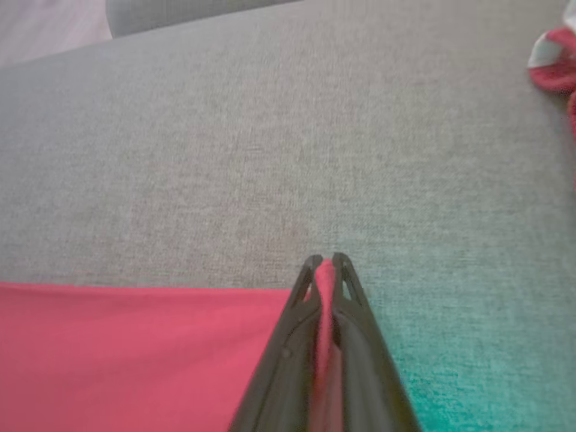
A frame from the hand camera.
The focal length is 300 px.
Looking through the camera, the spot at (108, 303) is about 131 mm away.
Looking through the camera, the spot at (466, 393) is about 84 mm away.
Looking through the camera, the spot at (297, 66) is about 179 mm away.
